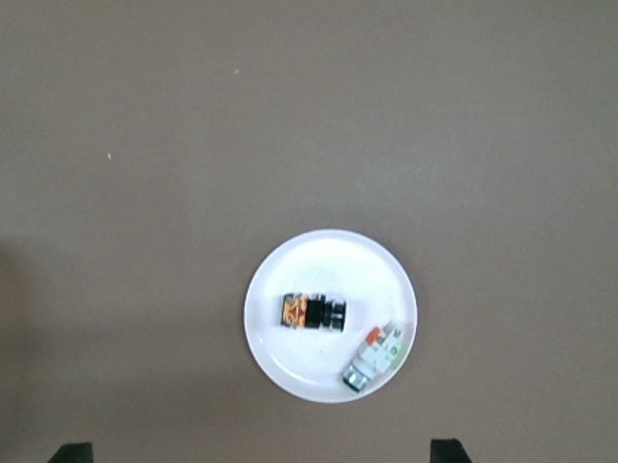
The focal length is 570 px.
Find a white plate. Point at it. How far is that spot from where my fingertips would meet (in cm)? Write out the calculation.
Where the fingertips would meet: at (262, 451), depth ≈ 16.4 cm
White plate: at (341, 264), depth ≈ 62.2 cm
Ahead = object depth - fingertip depth = 62.2 - 16.4 = 45.8 cm
Right of the fingertips ≈ 5.6 cm
Down from the fingertips ≈ -3.7 cm
Total distance = √(ahead² + right² + down²) = √(45.8² + 5.6² + (-3.7)²) = 46.3 cm
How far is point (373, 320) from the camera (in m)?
0.62
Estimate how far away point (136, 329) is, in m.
0.63
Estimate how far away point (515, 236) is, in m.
0.62
